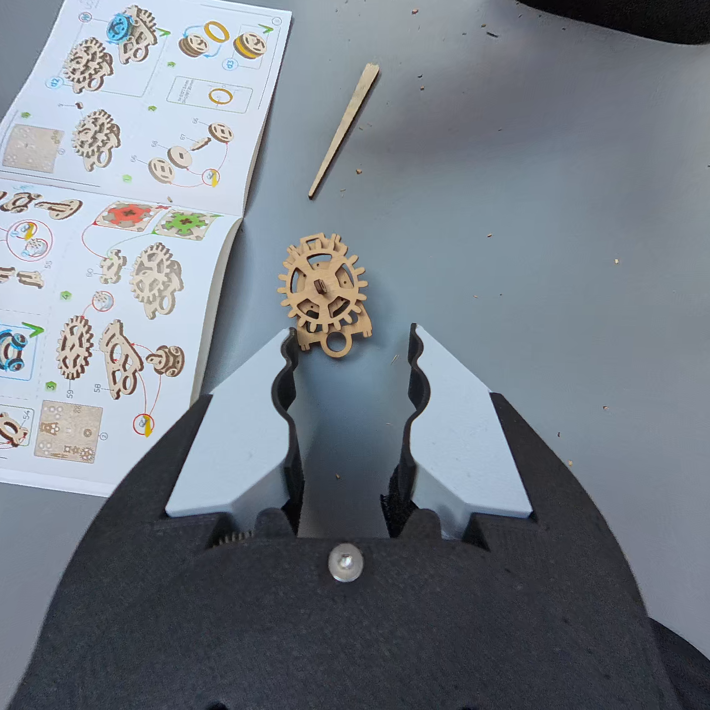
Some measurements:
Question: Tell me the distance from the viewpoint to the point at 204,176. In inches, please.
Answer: 6.7 in.

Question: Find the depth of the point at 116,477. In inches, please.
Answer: 5.5 in.

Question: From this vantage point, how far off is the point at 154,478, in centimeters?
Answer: 6.8 cm.

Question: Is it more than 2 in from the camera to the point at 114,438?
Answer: Yep.

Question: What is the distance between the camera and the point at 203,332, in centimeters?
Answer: 14.4 cm.

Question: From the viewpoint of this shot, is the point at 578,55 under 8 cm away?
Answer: Nope.

